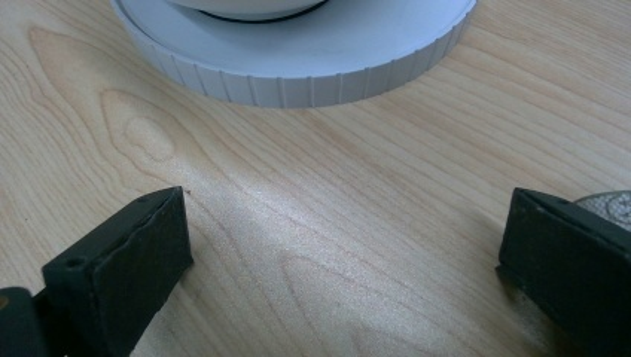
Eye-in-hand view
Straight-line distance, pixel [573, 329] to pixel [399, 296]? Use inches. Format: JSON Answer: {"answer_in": 1.5}
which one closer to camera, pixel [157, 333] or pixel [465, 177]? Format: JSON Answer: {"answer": "pixel [157, 333]"}
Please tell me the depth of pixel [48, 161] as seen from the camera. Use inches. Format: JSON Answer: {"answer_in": 4.4}
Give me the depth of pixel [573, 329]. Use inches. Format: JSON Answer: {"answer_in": 2.6}
